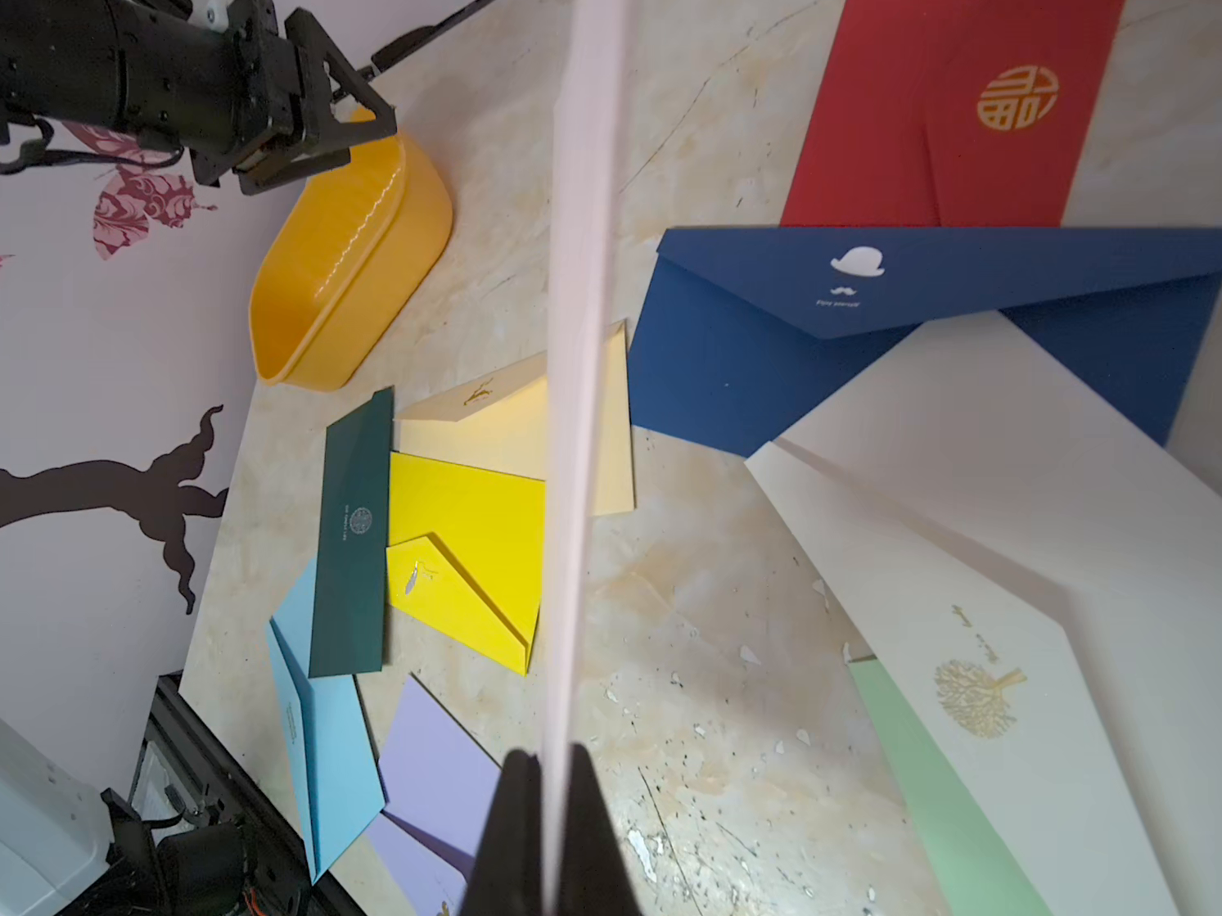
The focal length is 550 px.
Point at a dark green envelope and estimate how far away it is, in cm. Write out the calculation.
Position in the image: (353, 539)
Edge pixels: (346, 673), (362, 404)
Size in the image = √((362 − 346)² + (673 − 404)²) = 269 px
Real size ≈ 22.2 cm
Depth = focal length × real size ÷ size in the image = 550 × 22.2 ÷ 269 = 45.4 cm
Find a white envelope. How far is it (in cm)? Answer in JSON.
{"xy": [1050, 573], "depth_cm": 19.6}
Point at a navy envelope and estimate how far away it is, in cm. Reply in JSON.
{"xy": [753, 351], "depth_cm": 28.4}
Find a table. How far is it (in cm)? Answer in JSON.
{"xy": [701, 606], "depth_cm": 27.5}
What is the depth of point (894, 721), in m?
0.22
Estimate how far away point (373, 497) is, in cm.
47.5
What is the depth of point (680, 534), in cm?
29.0
